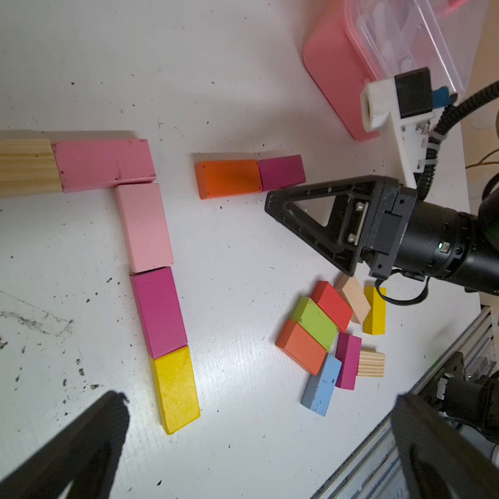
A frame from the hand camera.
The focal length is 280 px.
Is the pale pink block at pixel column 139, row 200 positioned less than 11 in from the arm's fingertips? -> yes
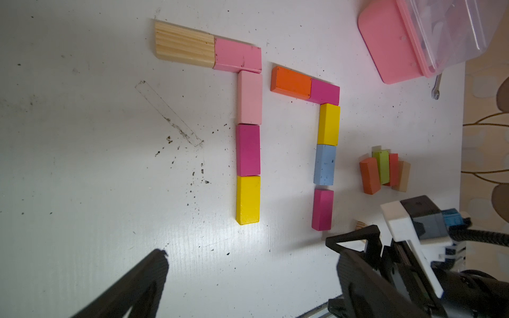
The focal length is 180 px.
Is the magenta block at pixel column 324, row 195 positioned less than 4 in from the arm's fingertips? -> no
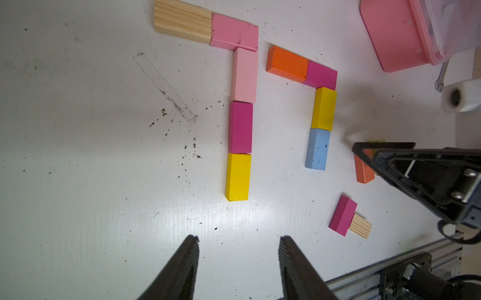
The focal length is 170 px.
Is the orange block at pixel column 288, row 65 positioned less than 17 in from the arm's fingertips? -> yes
